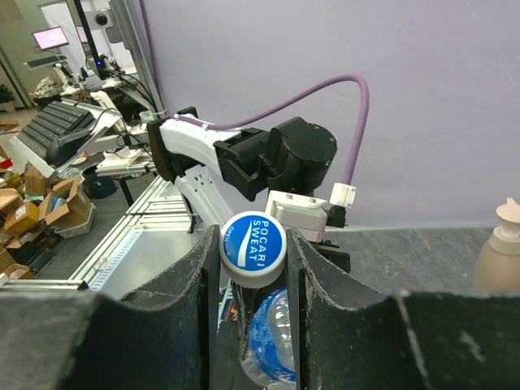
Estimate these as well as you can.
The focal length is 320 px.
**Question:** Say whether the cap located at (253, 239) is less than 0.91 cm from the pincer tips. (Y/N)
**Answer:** N

